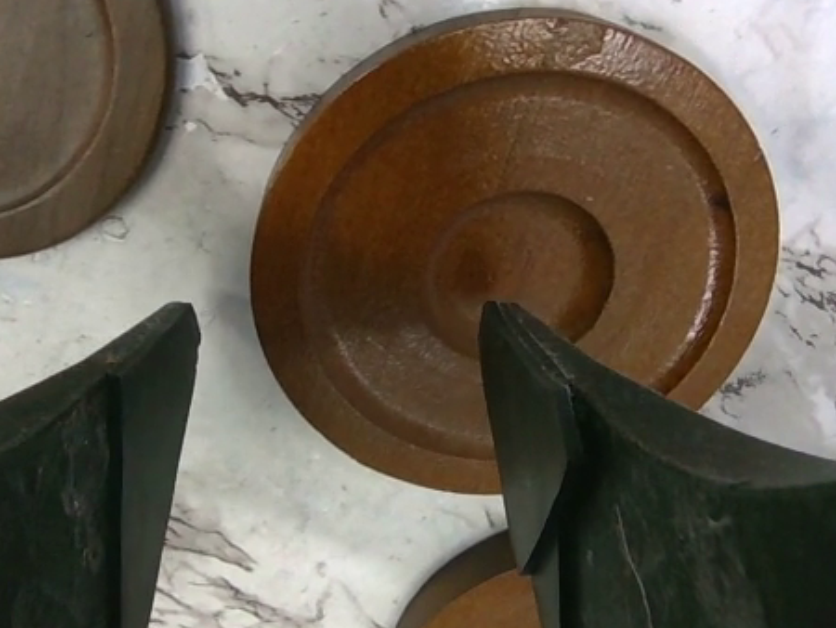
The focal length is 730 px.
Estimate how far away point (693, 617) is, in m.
0.061
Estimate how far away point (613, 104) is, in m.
0.140
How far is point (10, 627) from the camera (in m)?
0.071
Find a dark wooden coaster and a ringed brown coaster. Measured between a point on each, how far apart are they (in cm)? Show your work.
Dark wooden coaster: pixel (472, 615), depth ≈ 19.2 cm
Ringed brown coaster: pixel (543, 160), depth ≈ 14.4 cm
Offset in the image plane ≈ 11.6 cm
Depth offset = 19.2 − 14.4 = 4.8 cm
Distance = √(offset in the image plane² + depth offset²) = √(11.6² + 4.8²) = 12.6 cm
